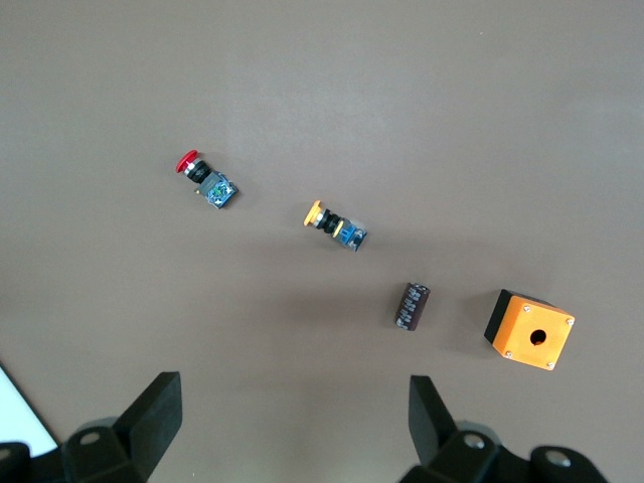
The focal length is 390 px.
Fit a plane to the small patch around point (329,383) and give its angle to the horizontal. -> 0 deg
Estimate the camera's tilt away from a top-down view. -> 10 deg
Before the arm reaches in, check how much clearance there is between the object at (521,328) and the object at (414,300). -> 9.8 cm
